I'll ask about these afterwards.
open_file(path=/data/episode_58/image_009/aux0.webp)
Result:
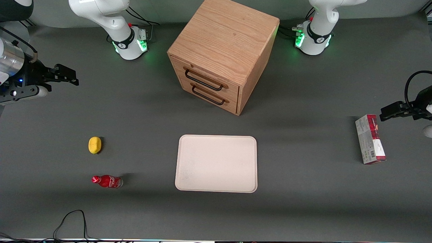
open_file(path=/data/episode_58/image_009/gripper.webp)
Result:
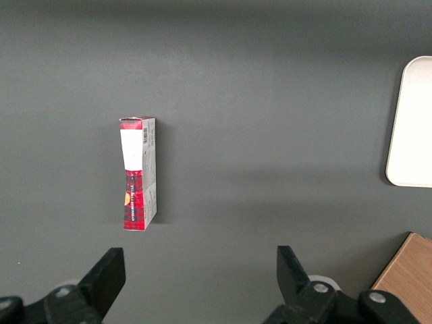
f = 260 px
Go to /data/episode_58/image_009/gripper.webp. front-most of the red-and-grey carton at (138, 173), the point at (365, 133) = red-and-grey carton at (138, 173)
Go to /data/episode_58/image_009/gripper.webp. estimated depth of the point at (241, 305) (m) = 0.619
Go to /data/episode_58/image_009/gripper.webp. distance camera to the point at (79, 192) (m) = 0.561
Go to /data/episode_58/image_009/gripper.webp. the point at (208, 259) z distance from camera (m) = 0.593
